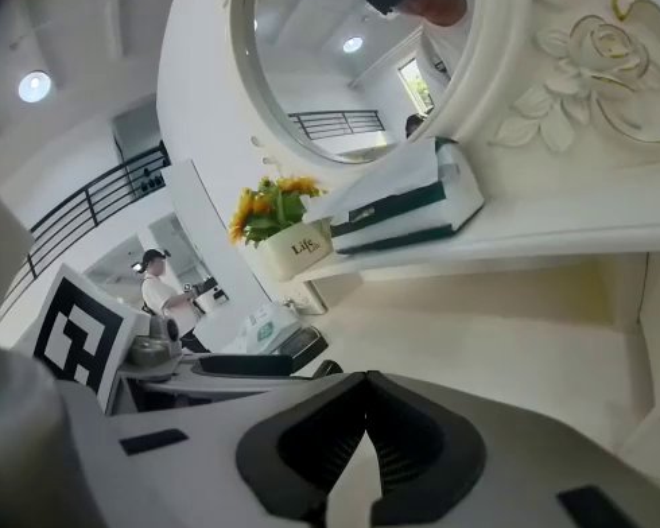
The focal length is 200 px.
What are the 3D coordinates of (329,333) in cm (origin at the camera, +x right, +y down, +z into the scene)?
(-0.3, 10.4, 29.6)

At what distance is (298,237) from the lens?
0.349 metres

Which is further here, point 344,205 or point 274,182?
point 274,182

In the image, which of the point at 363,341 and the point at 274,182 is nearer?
the point at 363,341

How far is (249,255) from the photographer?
4.563ft

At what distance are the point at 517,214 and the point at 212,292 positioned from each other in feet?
8.885

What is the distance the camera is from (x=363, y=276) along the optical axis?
0.415 m

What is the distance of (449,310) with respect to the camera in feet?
0.636

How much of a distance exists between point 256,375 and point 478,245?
202mm

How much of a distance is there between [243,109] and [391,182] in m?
0.468

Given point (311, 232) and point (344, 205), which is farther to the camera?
point (311, 232)

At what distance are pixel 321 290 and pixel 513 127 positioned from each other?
0.357 m

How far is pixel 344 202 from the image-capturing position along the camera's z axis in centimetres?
18.7

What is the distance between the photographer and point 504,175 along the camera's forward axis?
0.148 m

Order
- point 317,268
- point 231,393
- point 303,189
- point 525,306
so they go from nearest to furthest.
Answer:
point 231,393
point 525,306
point 317,268
point 303,189

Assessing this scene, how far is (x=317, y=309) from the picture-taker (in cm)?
37.5

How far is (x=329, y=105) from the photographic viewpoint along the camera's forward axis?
391.2cm

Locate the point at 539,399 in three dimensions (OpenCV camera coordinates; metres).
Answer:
(0.120, 0.081, 0.066)

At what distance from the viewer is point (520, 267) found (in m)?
0.170

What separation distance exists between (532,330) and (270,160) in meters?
0.531

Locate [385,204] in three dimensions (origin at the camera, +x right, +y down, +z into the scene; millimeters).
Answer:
(44, -49, 158)

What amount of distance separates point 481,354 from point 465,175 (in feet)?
0.491

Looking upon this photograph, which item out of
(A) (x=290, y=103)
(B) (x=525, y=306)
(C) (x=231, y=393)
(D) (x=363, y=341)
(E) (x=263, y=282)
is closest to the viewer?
(C) (x=231, y=393)
